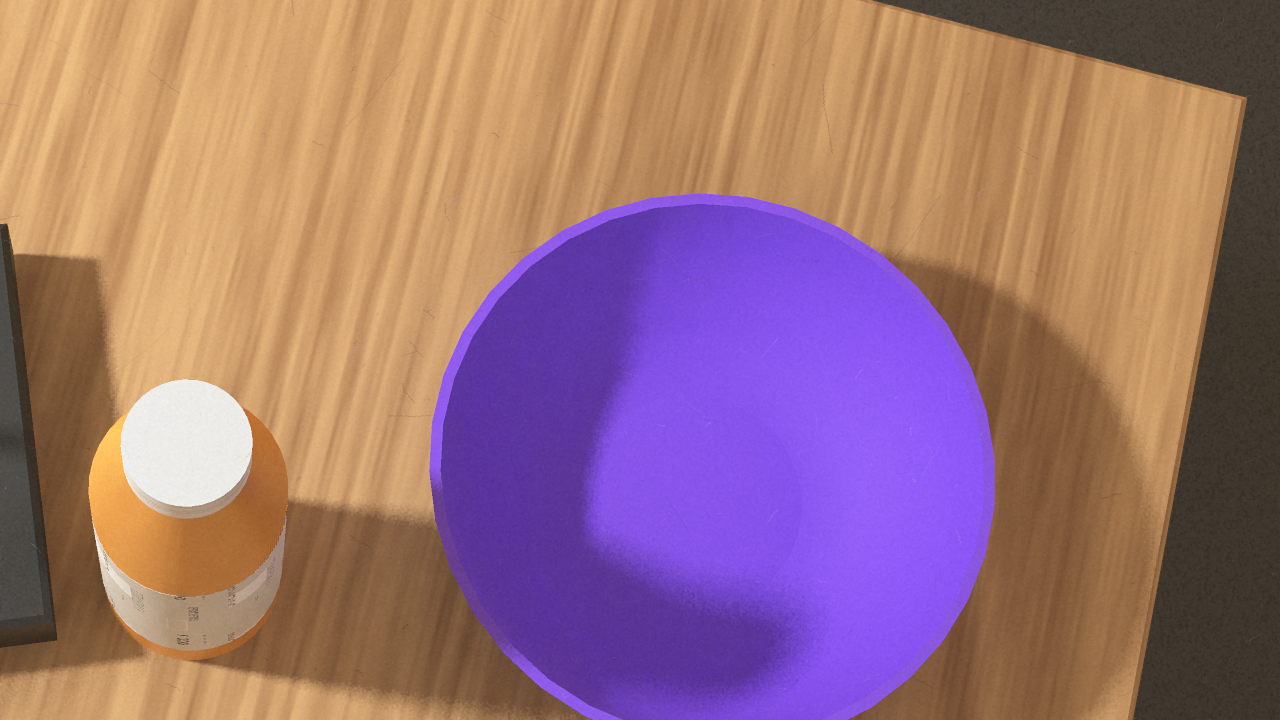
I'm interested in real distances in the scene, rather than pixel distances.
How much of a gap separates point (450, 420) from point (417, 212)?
8.3 cm

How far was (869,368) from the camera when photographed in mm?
916

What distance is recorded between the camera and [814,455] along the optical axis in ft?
3.033

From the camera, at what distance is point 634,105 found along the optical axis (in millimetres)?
950

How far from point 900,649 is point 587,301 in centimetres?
12.9

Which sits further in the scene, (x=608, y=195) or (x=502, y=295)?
(x=608, y=195)

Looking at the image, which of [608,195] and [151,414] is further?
[608,195]

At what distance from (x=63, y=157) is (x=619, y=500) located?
0.603 feet

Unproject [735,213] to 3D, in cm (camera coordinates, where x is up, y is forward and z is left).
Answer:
(4.0, 89.9, -2.6)

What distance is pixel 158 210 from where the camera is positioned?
92.5cm

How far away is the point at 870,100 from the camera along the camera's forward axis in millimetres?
960

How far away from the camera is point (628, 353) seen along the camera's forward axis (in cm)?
92.2

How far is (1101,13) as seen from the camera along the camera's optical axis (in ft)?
6.491

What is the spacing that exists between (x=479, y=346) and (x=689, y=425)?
7.2cm

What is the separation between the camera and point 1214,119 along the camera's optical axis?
0.971m

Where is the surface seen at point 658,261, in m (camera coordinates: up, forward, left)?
(0.027, 0.911, -0.005)

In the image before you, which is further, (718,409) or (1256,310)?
(1256,310)

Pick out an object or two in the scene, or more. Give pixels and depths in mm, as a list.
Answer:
- bottle (189, 520): 770 mm
